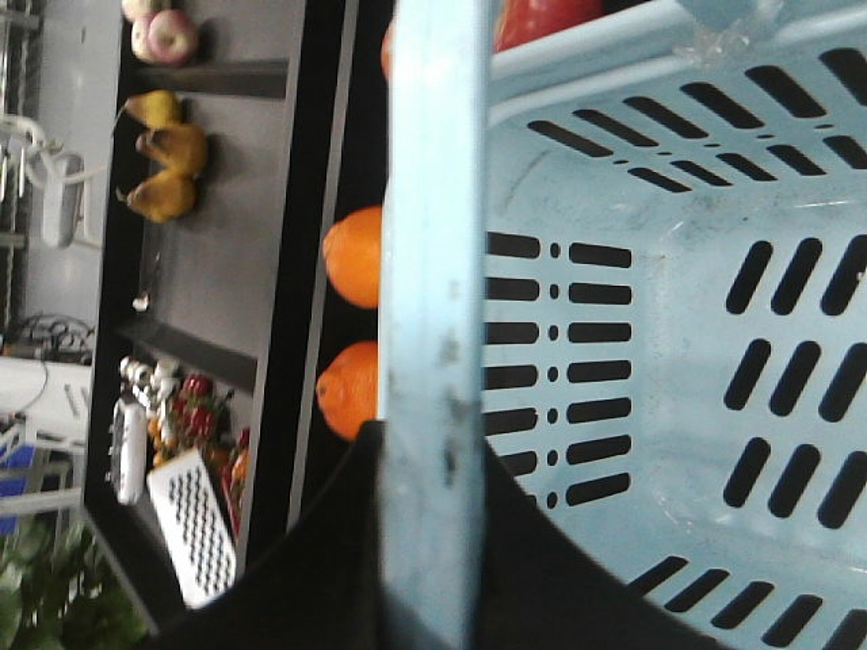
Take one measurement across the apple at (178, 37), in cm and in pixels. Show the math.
Real span ≈ 7.7 cm
Endpoints: (148, 37), (198, 37)
Apparent span = 198 - 148 = 50 px
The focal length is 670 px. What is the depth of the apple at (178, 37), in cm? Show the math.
Depth = focal length * real span / apparent span = 670 * 7.7 / 50 = 103.2 cm
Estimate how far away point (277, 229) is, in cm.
72.4
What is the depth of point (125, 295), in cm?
127.7
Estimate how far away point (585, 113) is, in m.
0.212
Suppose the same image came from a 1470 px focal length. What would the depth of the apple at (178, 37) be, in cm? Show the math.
Depth = focal length * real span / apparent span = 1470 * 7.7 / 50 = 226.4 cm
